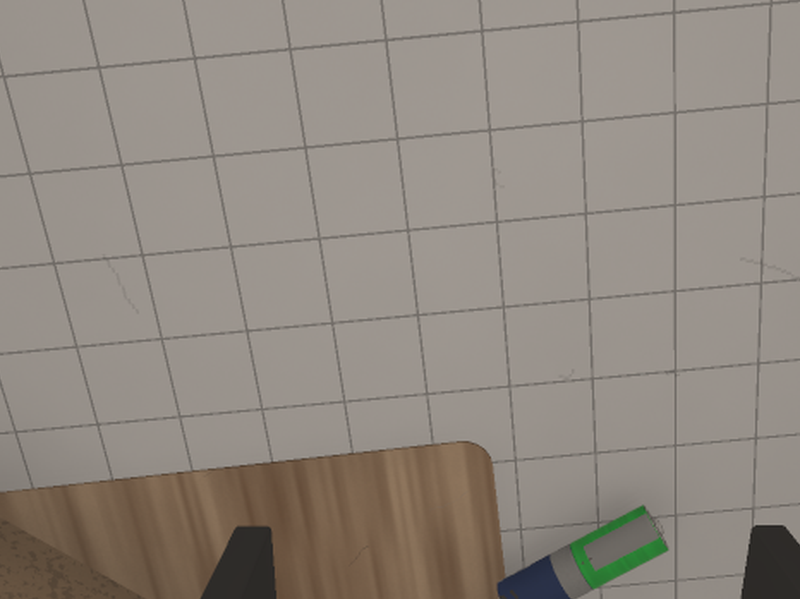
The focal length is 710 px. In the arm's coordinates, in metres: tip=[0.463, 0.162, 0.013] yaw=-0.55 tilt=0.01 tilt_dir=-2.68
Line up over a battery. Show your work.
Battery: at (582, 567)
Where the gripper would land: (482, 349)
Gap right in the picture ≈ 0.030 m
Gap up in the picture ≈ -0.060 m
Picture right, in the arm's axes = (cos(yaw), sin(yaw)) = (cos(-0.55), sin(-0.55)) = (0.853, -0.523)
Picture up, in the arm's axes = (-sin(yaw), cos(yaw)) = (0.523, 0.853)
Move = gap right × picture right + gap up × picture up = 0.030 × (0.853, -0.523) + (-0.060) × (0.523, 0.853) = (-0.006, -0.067) m
New position = tip + move = (0.463, 0.162) + (-0.006, -0.067) = (0.457, 0.095) m
Length of the move = √((-0.006)² + (-0.067)²) = 0.067 m
Lined up before moving (within 0.02 m)? 0.067 ≥ 0.02, so no
